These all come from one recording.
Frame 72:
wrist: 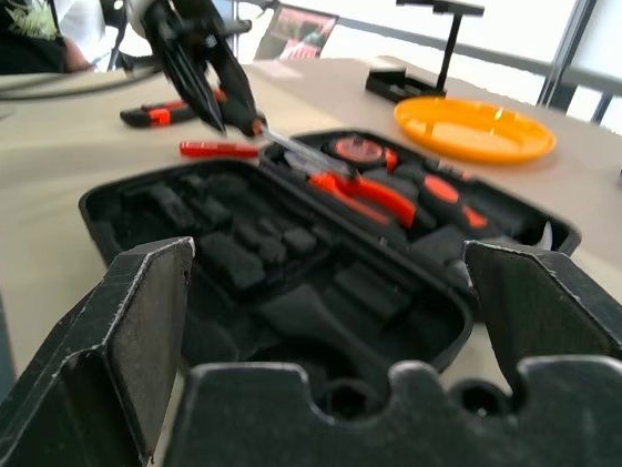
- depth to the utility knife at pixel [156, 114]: 19.1 in.
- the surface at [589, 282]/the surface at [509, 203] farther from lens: The surface at [509, 203].
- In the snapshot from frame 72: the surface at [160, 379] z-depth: 3.0 in.
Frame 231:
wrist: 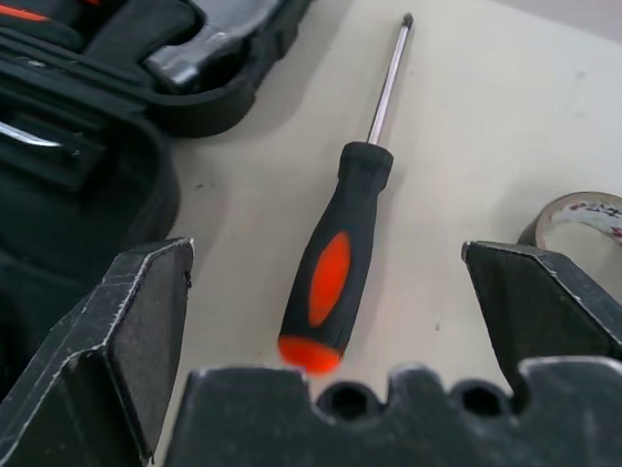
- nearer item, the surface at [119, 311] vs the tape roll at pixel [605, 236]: The surface at [119, 311].
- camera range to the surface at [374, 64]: 8.8 in.
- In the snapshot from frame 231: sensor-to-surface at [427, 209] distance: 7.5 in.
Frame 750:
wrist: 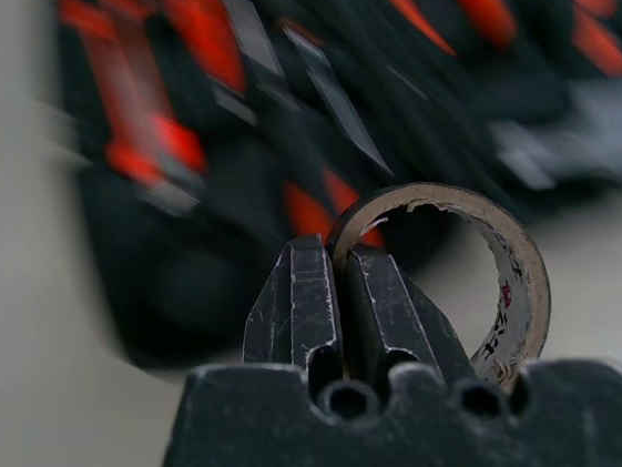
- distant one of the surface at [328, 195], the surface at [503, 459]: The surface at [328, 195].
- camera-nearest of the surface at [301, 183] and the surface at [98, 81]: The surface at [301, 183].
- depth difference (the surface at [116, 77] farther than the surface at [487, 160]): 1.5 in.
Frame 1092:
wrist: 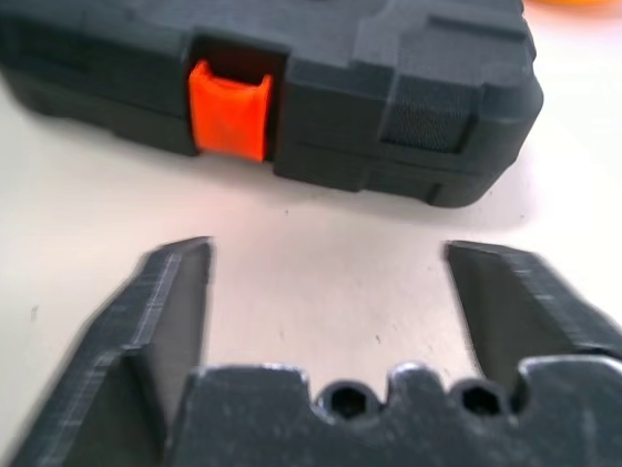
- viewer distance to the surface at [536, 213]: 8.4 in.
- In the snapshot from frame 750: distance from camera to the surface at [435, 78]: 7.1 in.
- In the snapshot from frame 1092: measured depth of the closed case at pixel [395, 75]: 6.2 in.
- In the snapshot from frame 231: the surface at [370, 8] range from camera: 9.5 in.
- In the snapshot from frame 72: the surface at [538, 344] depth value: 3.0 in.
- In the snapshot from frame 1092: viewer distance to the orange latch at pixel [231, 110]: 6.4 in.
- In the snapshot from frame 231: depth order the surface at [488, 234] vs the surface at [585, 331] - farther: The surface at [488, 234].
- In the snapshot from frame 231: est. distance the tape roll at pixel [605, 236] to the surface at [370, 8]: 6.5 in.
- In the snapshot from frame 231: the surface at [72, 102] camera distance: 6.9 in.
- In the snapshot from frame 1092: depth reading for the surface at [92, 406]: 2.2 in.
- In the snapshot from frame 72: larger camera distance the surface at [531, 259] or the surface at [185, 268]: The surface at [185, 268].
